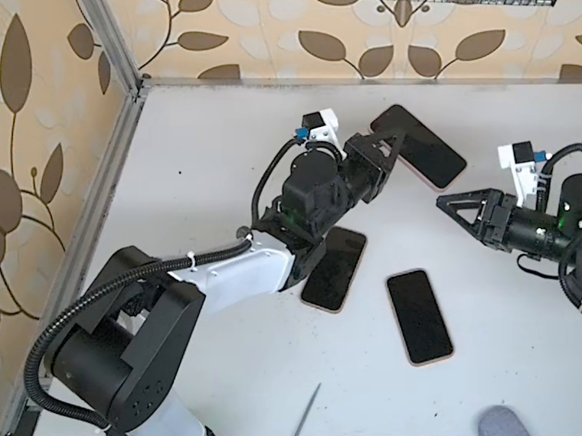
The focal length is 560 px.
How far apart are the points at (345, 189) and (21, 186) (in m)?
0.538
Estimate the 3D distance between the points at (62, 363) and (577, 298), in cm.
53.3
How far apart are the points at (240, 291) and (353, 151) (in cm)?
25.1
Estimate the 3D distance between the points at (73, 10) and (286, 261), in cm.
74.2
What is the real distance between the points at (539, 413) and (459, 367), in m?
0.126
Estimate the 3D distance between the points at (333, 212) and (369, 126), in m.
0.156
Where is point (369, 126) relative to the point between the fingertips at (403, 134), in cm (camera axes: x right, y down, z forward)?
-5.1, -1.1, -0.8
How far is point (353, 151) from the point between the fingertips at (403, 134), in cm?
10.9
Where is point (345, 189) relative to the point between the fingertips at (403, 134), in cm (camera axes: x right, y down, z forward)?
-8.2, 7.3, -9.0
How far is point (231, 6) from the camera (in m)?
1.121
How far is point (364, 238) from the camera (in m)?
0.977
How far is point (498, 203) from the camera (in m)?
0.713
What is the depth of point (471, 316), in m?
0.896
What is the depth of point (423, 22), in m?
1.141
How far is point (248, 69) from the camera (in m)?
1.240
